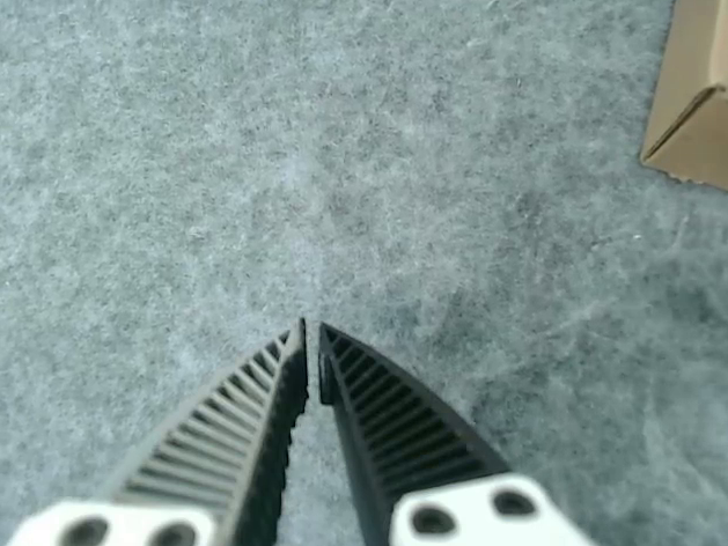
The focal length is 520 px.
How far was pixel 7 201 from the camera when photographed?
0.193 m

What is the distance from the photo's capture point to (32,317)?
0.178 meters

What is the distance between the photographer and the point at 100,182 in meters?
0.193

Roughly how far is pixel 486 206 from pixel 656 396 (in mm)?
79

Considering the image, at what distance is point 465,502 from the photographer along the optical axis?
0.073m

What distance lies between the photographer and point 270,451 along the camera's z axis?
91mm

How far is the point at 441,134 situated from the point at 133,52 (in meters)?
0.128

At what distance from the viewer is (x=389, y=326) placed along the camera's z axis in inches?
6.62

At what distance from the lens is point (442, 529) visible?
0.072 meters

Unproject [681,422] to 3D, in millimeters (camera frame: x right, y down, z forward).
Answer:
(93, 44, 154)

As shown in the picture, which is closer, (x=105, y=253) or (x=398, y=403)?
(x=398, y=403)

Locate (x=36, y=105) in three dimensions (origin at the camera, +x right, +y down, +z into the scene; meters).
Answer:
(-0.129, -0.066, 0.206)

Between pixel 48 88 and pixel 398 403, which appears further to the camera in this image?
pixel 48 88

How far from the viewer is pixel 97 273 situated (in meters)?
0.181

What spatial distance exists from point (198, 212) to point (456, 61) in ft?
0.366

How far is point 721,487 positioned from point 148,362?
0.578 ft

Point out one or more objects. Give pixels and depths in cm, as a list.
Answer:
- cardboard box (700, 101): 14.5 cm
